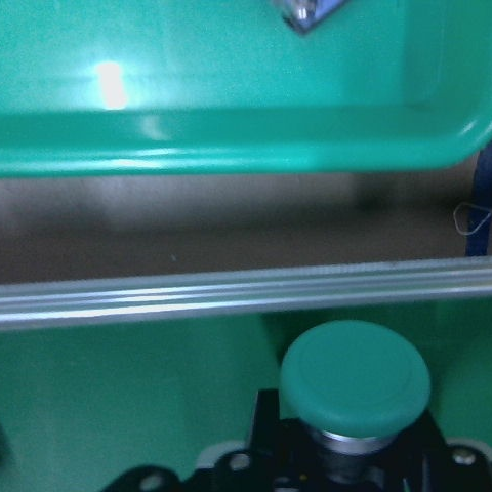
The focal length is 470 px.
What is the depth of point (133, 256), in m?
0.22
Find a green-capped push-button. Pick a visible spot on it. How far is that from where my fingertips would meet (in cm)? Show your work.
Where the fingertips would meet: pixel (337, 420), depth ≈ 16.0 cm
Green-capped push-button: pixel (355, 379), depth ≈ 13.6 cm
Ahead = object depth - fingertip depth = 13.6 - 16.0 = -2.4 cm
Right of the fingertips ≈ 0.3 cm
Down from the fingertips ≈ -2.1 cm
Total distance = sqrt(ahead^2 + right^2 + down^2) = sqrt((-2.4)^2 + 0.3^2 + (-2.1)^2) = 3.2 cm
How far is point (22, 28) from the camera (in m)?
0.18
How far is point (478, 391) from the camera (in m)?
0.17
